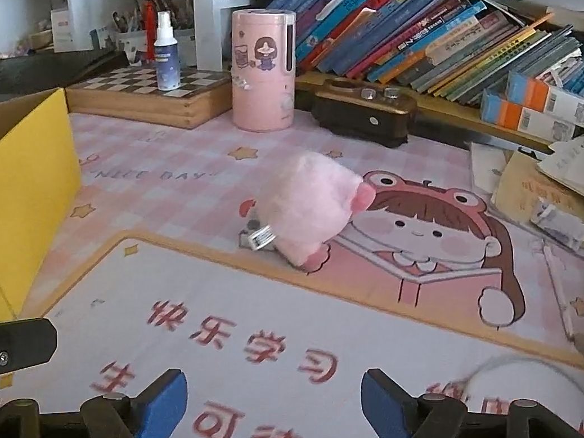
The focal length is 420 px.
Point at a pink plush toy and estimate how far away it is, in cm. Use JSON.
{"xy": [307, 210], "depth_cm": 29.6}
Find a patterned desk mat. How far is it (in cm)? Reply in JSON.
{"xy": [231, 297], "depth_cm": 31.0}
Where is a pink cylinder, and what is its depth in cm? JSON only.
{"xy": [262, 69], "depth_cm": 48.6}
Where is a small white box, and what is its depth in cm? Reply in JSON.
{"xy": [256, 239], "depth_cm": 30.1}
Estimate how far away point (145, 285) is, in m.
0.317
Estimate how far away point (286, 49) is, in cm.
47.5
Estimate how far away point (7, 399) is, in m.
0.233
